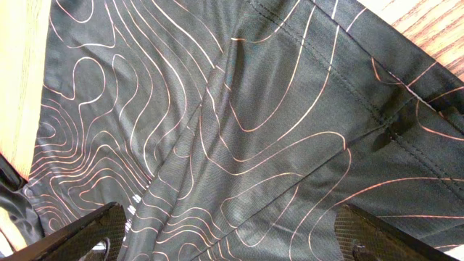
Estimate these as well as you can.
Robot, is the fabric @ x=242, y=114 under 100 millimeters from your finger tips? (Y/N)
Y
